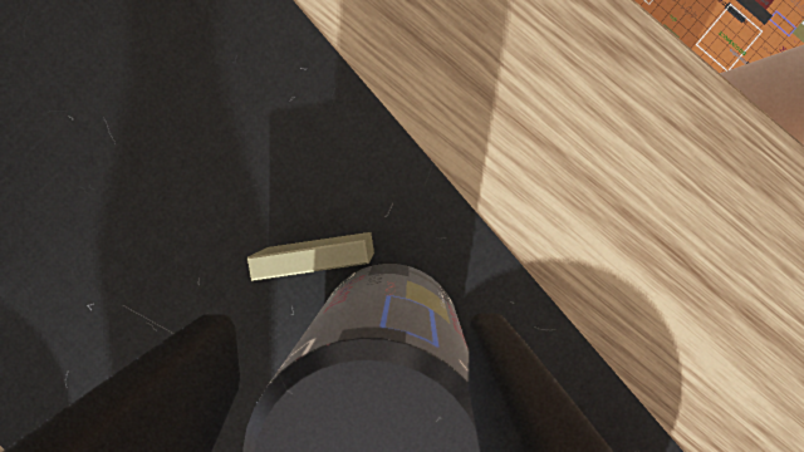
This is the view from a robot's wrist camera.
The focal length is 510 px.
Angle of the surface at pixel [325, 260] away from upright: 89°
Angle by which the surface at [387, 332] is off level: 90°
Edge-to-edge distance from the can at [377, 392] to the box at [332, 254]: 0.5 cm
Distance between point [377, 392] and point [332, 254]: 9.5 cm
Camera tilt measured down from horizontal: 84°
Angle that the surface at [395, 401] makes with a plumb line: 90°
